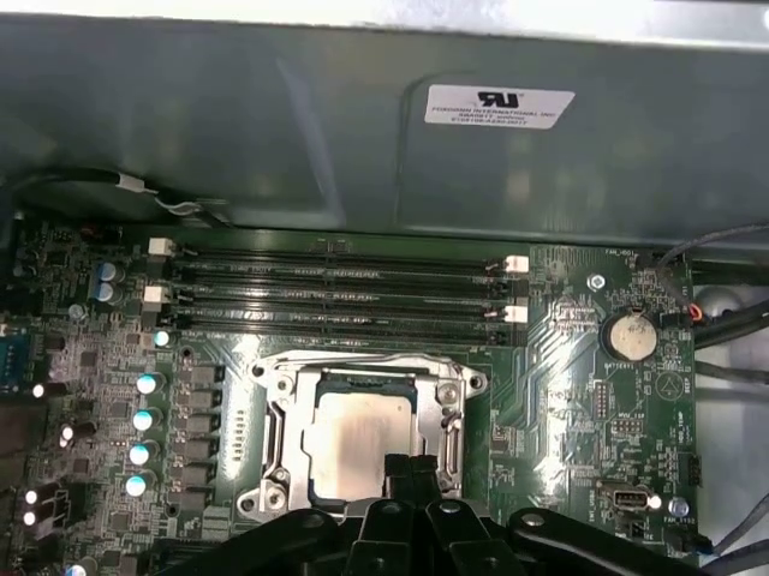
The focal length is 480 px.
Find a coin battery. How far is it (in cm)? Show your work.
Location: (631, 336)
Edges: (598, 334), (657, 334)
Apparent span = 657 - 598 = 59 px
Real span ≈ 2.4 cm
Depth = focal length · real span / apparent span = 480 · 2.4 / 59 = 19.5 cm
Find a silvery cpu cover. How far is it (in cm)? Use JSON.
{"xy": [282, 403], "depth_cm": 20.1}
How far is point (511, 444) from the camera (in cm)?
20.2
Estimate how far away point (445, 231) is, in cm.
20.7
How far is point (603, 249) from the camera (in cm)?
21.2
